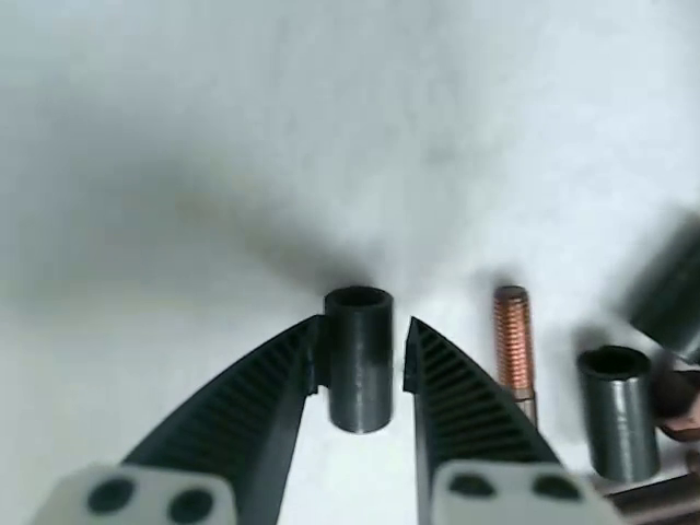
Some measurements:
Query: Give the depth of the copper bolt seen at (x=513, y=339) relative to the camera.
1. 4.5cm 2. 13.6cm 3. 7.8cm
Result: 2
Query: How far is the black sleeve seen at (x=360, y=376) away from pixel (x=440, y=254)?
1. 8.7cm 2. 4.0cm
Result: 2
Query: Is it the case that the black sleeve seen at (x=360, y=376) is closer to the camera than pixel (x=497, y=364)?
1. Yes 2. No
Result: 1
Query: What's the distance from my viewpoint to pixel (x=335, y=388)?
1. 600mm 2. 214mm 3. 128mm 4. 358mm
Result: 3
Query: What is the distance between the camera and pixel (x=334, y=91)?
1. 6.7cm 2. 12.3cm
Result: 2
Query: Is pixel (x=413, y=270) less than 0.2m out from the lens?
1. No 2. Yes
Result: 2
